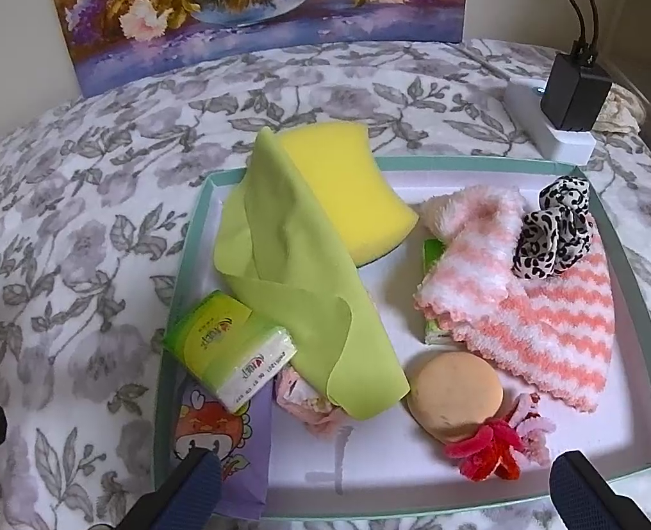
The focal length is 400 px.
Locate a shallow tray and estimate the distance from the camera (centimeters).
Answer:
[633, 375], 18.5 centimeters

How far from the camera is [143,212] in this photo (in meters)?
0.328

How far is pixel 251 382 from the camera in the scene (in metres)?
0.179

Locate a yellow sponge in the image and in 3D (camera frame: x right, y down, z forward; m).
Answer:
(352, 188), at (0.015, -0.045, 0.228)

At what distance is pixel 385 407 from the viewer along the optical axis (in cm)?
18.7

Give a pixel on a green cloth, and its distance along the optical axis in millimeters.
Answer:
[298,274], 208 millimeters

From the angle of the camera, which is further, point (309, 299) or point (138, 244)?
point (138, 244)

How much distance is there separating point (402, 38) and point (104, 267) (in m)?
0.453

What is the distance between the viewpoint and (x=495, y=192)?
19.9cm

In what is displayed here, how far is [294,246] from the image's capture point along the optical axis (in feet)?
0.696

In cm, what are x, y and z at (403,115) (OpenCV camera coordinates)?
(7.1, -14.9, 36.2)

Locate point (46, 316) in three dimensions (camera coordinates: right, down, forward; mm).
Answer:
(-246, 31, 280)

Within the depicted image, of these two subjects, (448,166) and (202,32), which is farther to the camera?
(202,32)

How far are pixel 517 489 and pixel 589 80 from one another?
309 millimetres

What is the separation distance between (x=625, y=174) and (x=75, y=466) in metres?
0.524

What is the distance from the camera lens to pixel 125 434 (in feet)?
0.699

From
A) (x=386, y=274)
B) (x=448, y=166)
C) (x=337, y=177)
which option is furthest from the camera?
(x=448, y=166)

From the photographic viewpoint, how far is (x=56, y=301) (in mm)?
287

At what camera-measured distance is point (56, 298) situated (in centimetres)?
28.9

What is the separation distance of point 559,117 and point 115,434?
0.421 m
